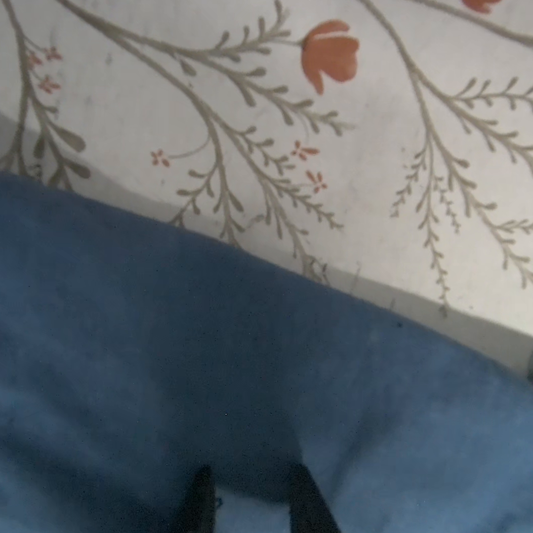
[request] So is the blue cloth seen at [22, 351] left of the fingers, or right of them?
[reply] left
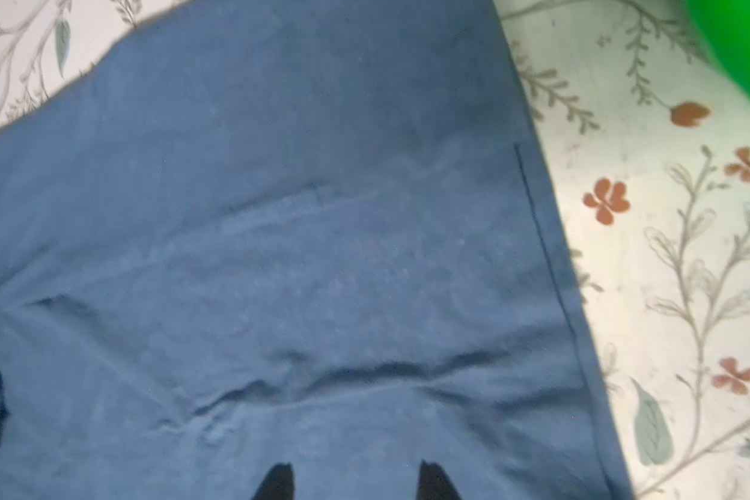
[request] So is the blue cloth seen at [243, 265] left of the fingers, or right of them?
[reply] left
